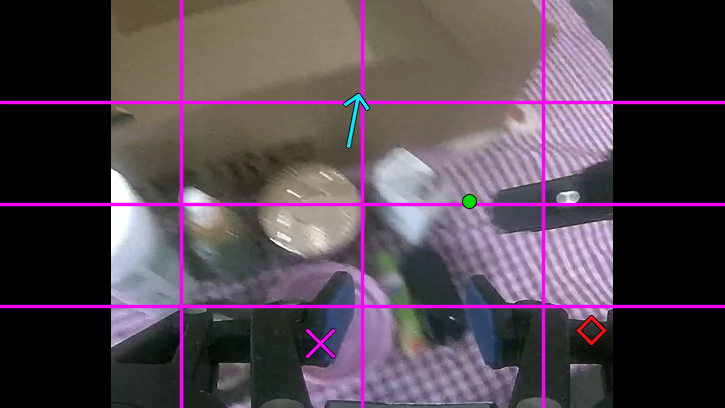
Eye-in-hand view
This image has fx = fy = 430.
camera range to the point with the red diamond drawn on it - 9cm
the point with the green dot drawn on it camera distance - 31cm
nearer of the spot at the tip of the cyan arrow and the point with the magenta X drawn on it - the point with the magenta X drawn on it
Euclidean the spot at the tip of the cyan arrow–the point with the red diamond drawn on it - 18cm
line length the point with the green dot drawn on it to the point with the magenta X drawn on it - 24cm
